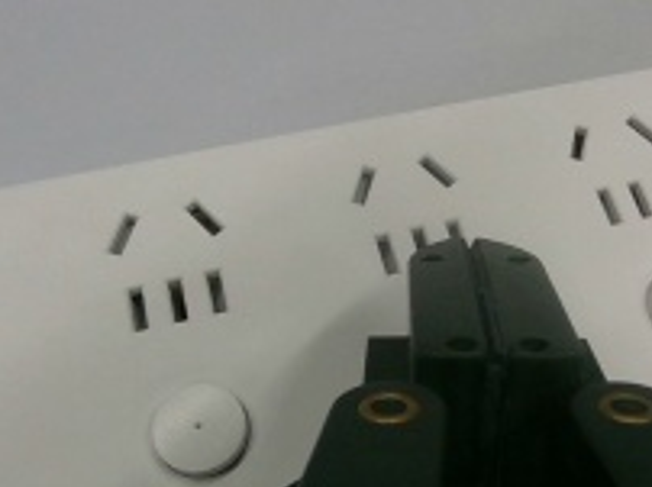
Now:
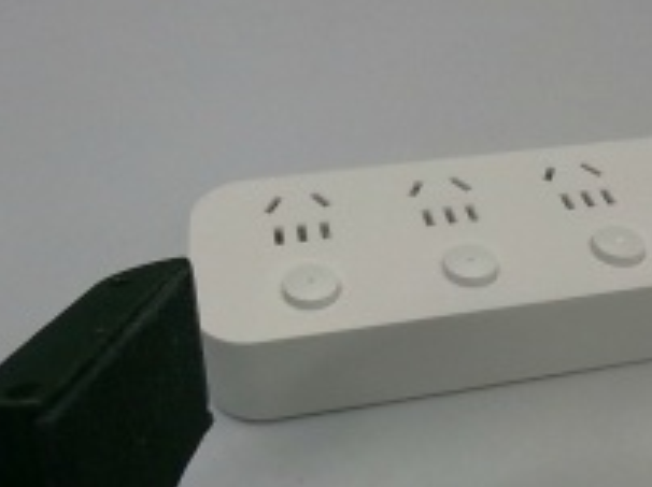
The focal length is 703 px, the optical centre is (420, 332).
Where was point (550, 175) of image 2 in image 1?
[364, 189]
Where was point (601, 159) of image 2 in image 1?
[457, 146]
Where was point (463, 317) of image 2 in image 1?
out of view
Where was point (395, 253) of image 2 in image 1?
[70, 403]
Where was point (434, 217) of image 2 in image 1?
[148, 307]
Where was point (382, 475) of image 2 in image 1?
out of view
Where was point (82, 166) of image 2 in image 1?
out of view
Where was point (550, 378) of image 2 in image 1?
out of view
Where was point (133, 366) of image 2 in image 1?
on the gripper
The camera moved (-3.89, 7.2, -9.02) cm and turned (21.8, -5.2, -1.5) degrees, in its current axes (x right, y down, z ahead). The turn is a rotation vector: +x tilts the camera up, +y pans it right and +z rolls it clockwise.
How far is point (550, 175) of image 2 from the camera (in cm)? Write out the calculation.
Match in image 1: (364, 189)
Lens distortion: small
Corrected for the turn = (364, 189) rotated by (-21.8, 5.2, 1.5) degrees = (429, 459)
Parallax in y = 459 - 175 = 284 px
Pixels from centre = 459 - 332 = 127 px
Depth = (focal length * move down - pixels from centre * move ahead) / parallax = (703 * 7.2 - 127 * (-9.02)) / 284 = (5061.6 - (-1145.54)) / 284 = 6207.14 / 284 = 21.9 cm
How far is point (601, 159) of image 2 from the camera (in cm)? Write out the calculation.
Match in image 1: (457, 146)
Lens distortion: small
Corrected for the turn = (457, 146) rotated by (-21.8, 5.2, 1.5) degrees = (522, 420)
Parallax in y = 420 - 159 = 261 px
Pixels from centre = 420 - 332 = 88 px
Depth = (focal length * move down - pixels from centre * move ahead) / parallax = (703 * 7.2 - 88 * (-9.02)) / 261 = (5061.6 - (-793.76)) / 261 = 5855.36 / 261 = 22.4 cm
